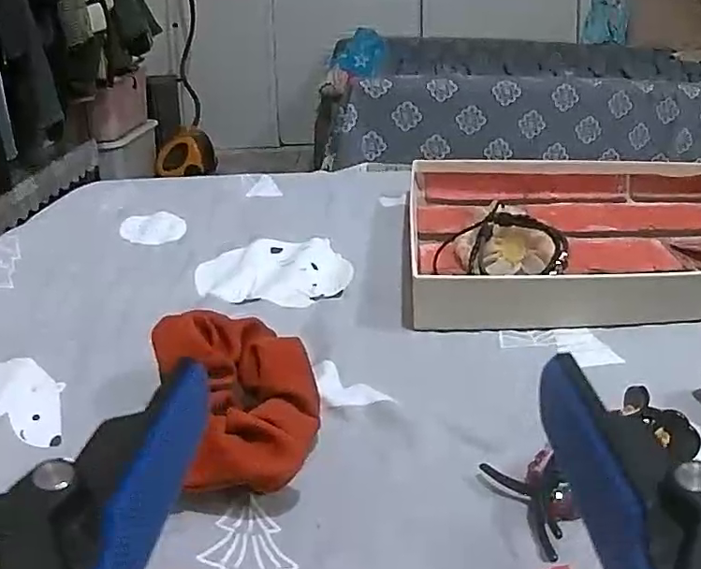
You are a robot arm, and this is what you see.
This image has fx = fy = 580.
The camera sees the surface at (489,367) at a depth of 29.6 cm.
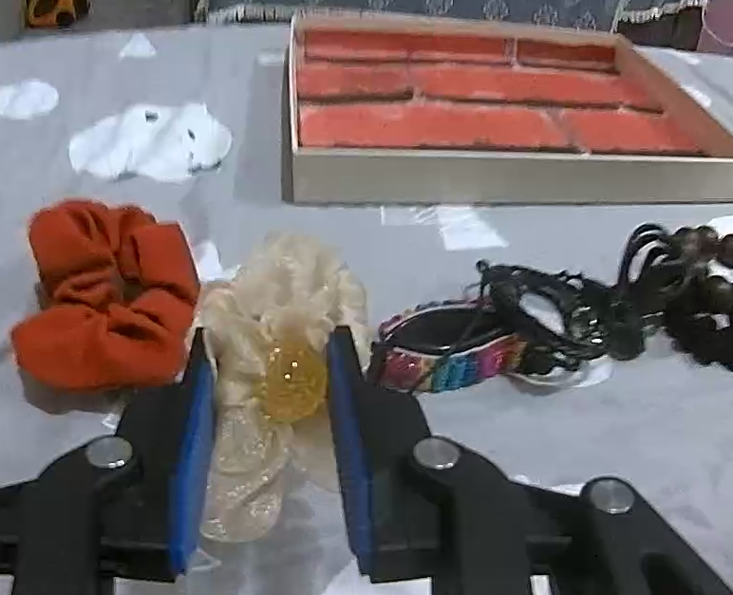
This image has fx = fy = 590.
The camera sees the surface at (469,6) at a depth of 149.7 cm.
